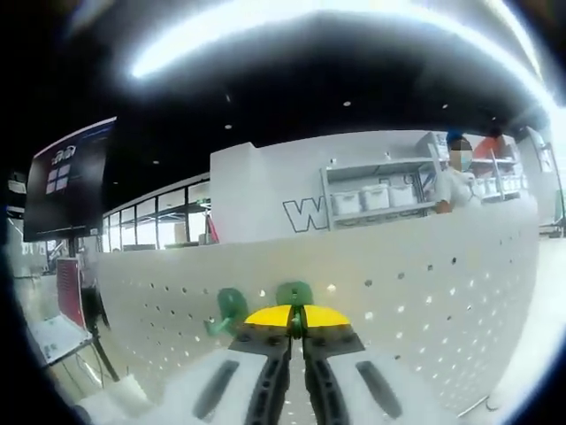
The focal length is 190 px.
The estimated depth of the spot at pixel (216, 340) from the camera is 13 cm.
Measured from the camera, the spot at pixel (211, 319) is 13 cm away.
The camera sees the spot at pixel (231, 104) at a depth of 192 cm.
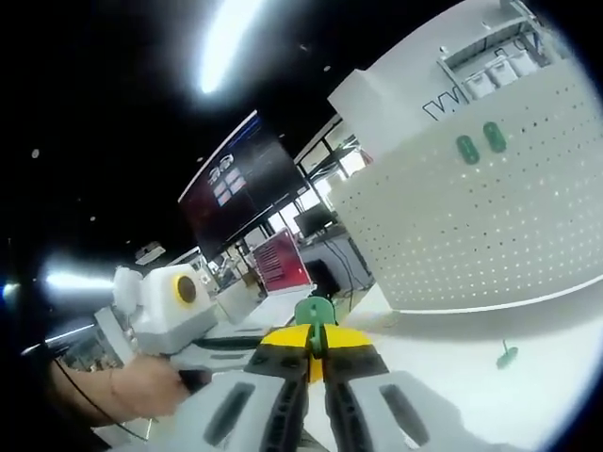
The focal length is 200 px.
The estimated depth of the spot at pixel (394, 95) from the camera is 209 cm.
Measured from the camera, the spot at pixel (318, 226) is 298 cm away.
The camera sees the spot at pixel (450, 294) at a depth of 34 cm.
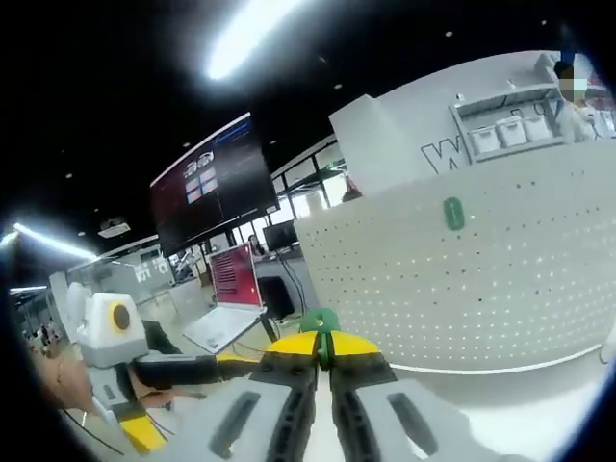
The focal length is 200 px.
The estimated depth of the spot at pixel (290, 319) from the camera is 253 cm.
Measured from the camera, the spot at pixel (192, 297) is 358 cm away.
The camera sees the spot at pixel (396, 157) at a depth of 246 cm.
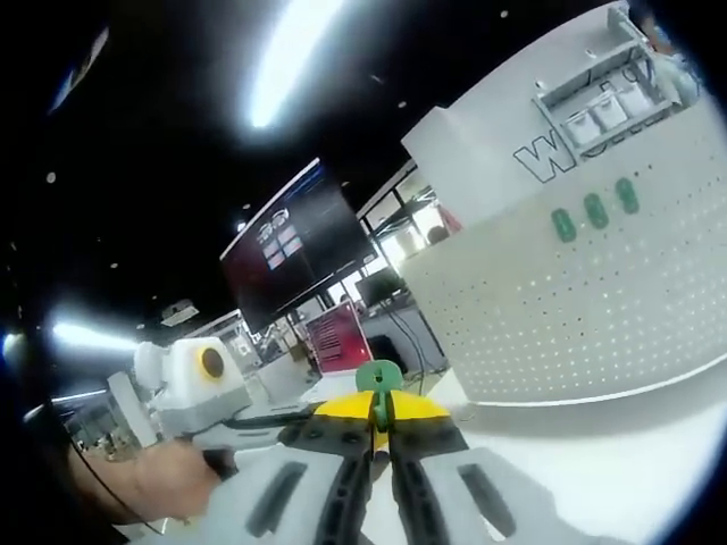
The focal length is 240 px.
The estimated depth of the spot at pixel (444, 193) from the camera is 276 cm.
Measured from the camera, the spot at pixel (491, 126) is 212 cm away.
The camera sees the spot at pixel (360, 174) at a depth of 346 cm.
